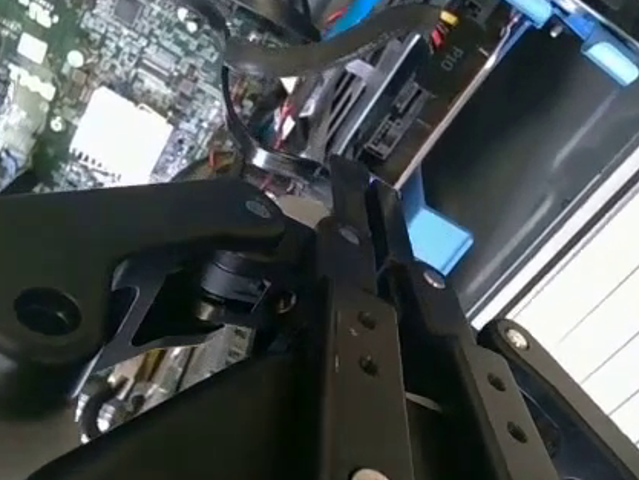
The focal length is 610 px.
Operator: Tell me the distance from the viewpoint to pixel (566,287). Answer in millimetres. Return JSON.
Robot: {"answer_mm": 388}
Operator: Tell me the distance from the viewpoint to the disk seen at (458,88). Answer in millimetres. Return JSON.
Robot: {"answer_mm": 181}
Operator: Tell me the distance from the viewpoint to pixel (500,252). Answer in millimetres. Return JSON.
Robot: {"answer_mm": 214}
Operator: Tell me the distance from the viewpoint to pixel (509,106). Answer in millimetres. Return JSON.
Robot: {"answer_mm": 267}
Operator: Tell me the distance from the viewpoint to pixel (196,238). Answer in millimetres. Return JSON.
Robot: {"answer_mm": 98}
